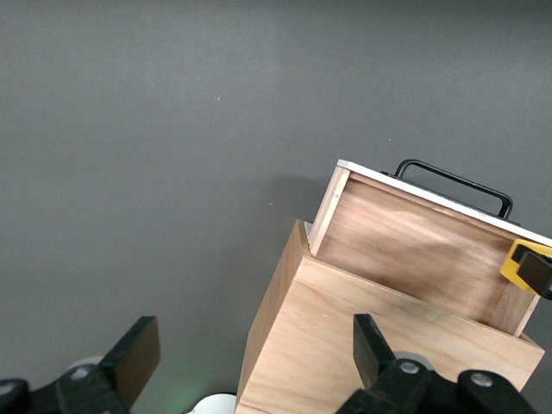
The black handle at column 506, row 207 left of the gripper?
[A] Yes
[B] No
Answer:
B
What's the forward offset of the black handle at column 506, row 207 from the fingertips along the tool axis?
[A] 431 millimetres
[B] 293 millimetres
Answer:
B
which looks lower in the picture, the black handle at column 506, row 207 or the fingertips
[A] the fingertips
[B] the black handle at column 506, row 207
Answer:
A
